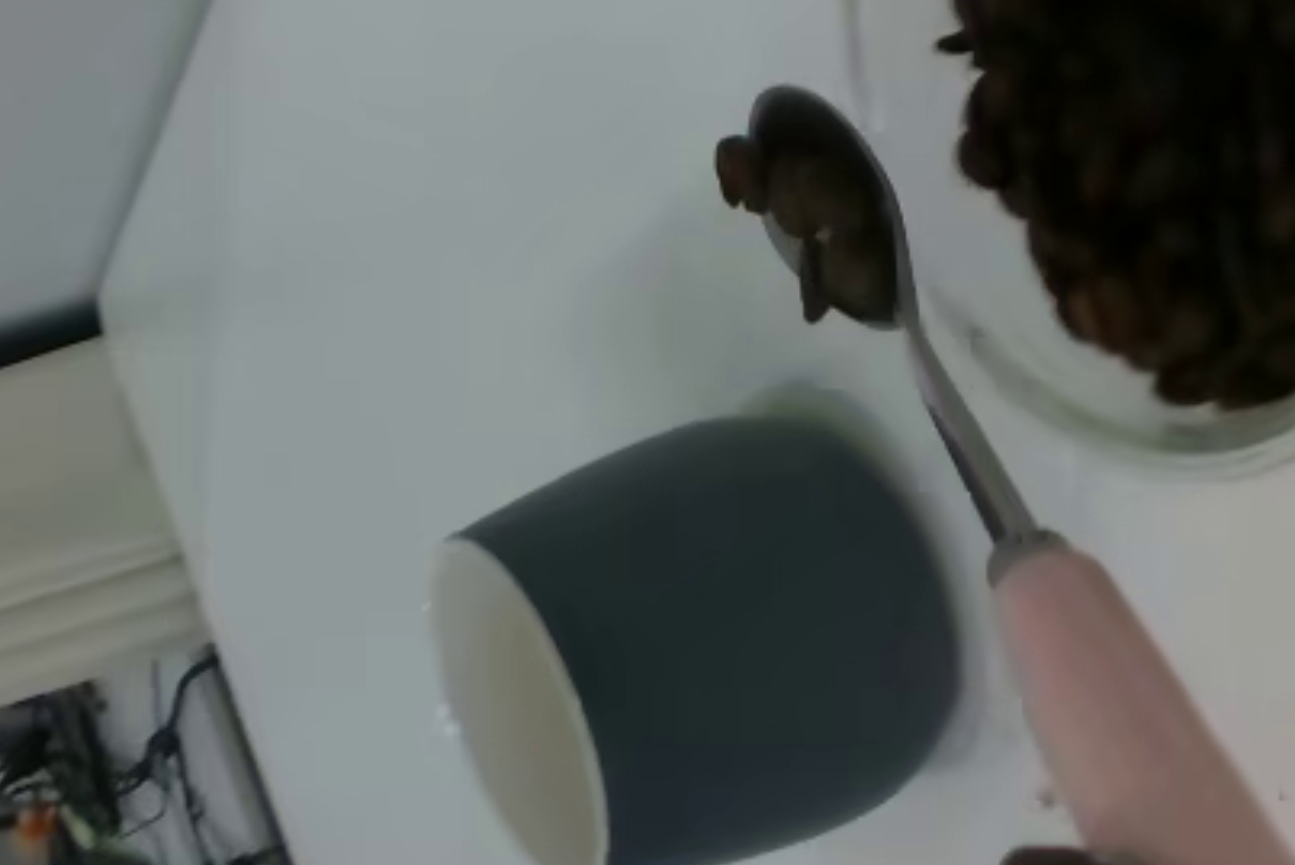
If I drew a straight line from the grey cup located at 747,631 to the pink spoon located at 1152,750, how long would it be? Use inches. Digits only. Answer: 10.1
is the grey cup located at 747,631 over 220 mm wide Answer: Nope.
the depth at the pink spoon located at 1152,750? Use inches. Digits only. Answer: 4.8
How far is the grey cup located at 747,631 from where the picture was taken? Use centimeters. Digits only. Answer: 37.7
